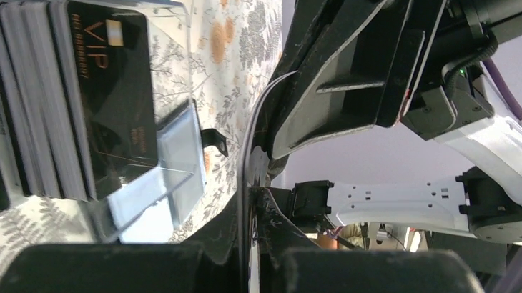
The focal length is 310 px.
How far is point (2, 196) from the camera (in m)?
0.14
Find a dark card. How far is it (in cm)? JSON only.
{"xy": [110, 37], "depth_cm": 14.0}
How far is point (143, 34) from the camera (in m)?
0.16
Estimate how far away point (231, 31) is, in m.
0.39
